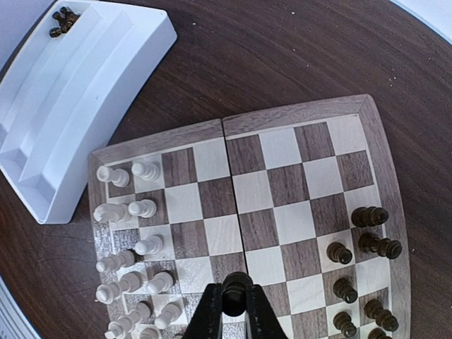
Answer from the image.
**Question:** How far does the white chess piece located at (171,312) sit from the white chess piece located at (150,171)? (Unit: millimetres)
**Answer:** approx. 120 mm

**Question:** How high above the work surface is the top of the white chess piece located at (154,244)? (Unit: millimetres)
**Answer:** approx. 52 mm

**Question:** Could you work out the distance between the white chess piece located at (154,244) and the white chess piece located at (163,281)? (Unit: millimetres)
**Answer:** approx. 31 mm

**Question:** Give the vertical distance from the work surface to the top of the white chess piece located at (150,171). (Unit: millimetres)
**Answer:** approx. 52 mm

